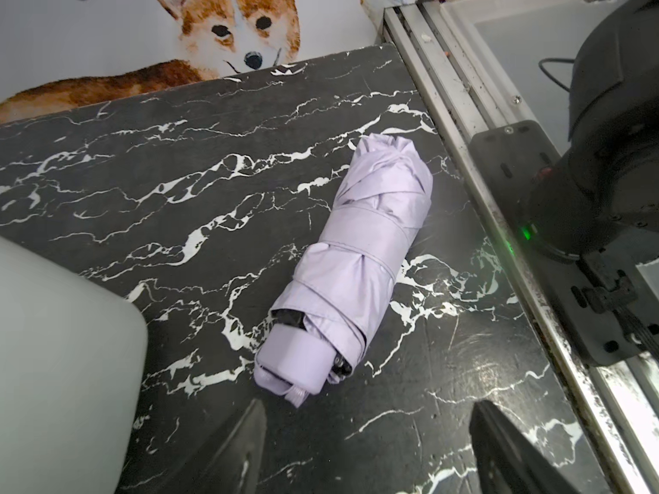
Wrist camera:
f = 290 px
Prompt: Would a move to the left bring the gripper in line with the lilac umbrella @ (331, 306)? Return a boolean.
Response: True

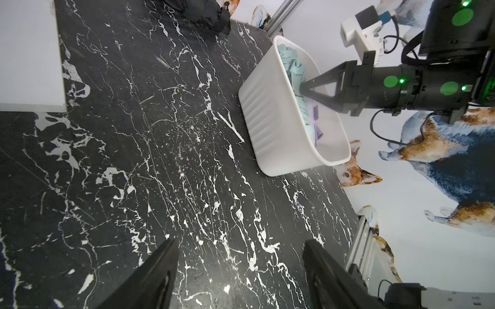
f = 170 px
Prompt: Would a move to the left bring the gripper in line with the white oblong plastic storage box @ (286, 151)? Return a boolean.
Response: False

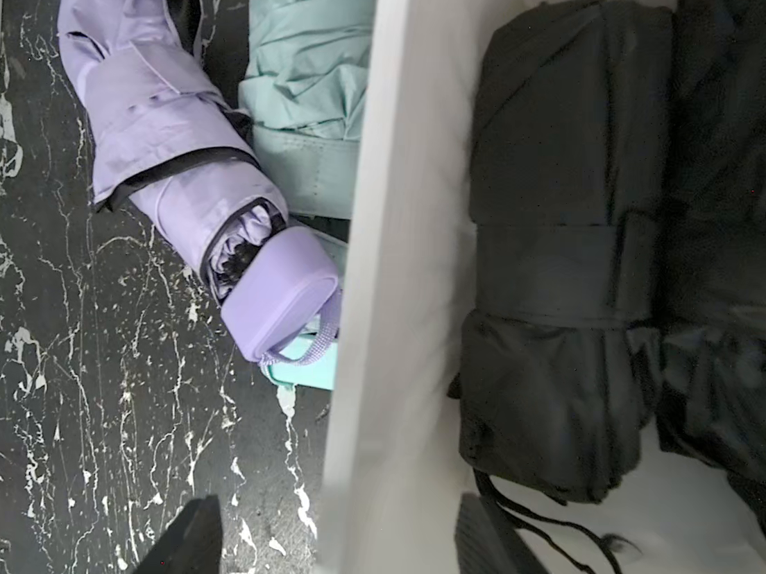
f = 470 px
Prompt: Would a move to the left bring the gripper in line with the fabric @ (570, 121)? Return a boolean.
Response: False

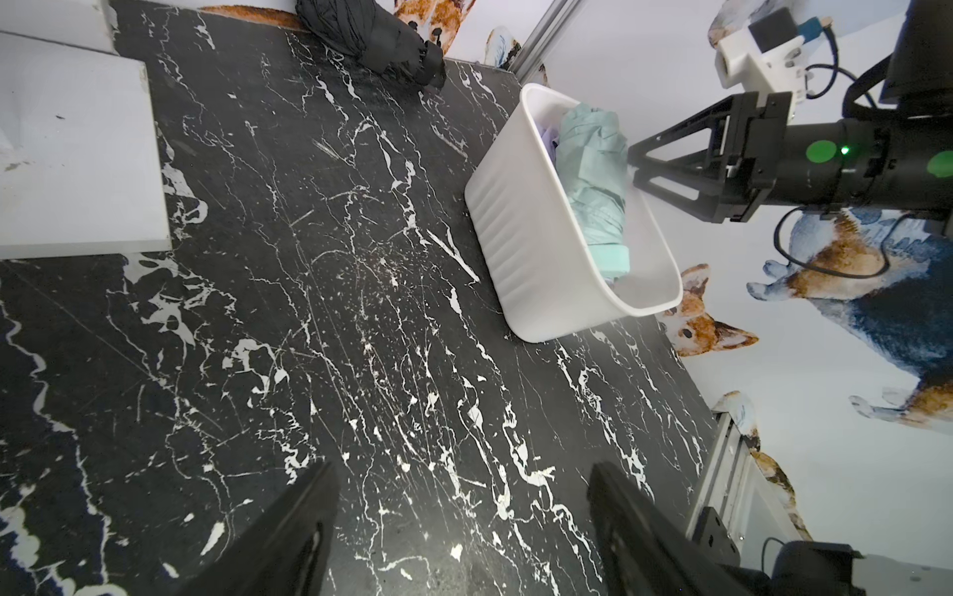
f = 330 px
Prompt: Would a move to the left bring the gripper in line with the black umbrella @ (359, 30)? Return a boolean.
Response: True

